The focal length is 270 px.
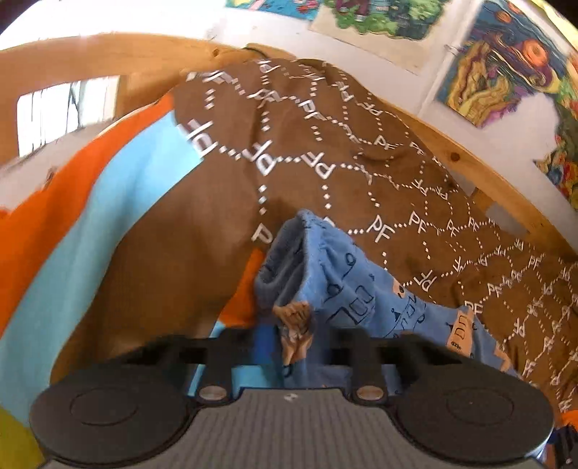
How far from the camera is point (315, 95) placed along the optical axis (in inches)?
10.97

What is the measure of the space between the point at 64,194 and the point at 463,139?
2.157 feet

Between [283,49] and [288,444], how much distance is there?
2.172 ft

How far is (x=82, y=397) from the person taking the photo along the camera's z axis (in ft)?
0.152

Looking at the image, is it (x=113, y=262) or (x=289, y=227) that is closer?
(x=113, y=262)

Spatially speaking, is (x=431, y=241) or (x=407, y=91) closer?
(x=431, y=241)

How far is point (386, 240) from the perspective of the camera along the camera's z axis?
29.0 centimetres

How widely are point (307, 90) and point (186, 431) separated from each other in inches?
12.71

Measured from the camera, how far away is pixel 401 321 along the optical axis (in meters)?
0.239

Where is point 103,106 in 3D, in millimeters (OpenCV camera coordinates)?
(-220, -168, 220)

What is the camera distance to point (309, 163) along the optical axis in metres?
0.248

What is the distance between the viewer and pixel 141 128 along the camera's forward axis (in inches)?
5.42

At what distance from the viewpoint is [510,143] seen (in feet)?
1.393

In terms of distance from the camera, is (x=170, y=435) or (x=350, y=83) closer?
(x=170, y=435)

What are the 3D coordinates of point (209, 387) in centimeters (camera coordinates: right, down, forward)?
(-2.2, 3.6, 6.2)

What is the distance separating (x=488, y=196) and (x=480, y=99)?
21.7cm

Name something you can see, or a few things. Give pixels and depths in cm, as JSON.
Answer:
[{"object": "brown PF-patterned blanket", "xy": [224, 224], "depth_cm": 18.1}]

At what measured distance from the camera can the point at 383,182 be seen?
32.1 centimetres
